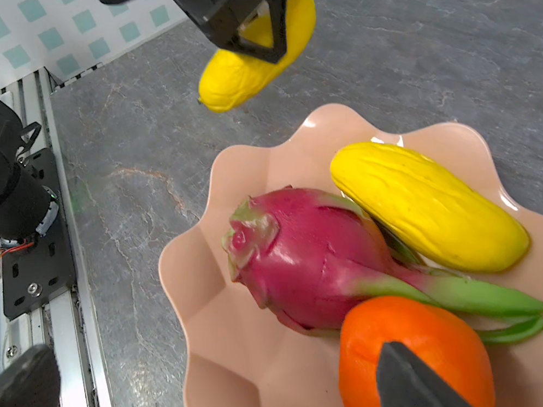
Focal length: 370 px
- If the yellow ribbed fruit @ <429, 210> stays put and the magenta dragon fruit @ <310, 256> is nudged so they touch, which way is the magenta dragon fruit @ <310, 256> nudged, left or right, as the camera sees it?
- right
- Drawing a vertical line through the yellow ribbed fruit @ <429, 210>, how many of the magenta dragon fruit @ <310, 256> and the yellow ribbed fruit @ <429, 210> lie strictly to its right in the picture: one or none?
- none
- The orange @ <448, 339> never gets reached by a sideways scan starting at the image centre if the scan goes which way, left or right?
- left
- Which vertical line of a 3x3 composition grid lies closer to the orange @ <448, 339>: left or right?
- right
